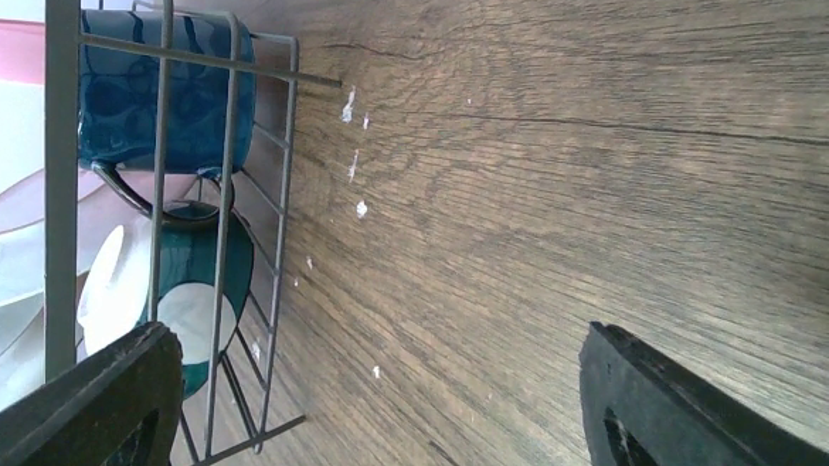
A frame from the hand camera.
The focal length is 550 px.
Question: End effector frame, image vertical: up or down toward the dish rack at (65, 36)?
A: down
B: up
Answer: B

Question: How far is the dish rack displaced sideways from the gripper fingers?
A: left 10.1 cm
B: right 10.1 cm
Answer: A

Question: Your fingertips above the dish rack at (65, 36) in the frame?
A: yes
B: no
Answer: B

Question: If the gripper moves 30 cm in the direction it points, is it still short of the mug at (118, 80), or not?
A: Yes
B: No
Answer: B

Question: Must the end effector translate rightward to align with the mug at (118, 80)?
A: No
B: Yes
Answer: A

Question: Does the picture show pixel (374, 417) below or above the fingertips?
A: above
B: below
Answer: B

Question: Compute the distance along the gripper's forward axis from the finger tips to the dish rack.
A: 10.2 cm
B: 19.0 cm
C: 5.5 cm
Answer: A

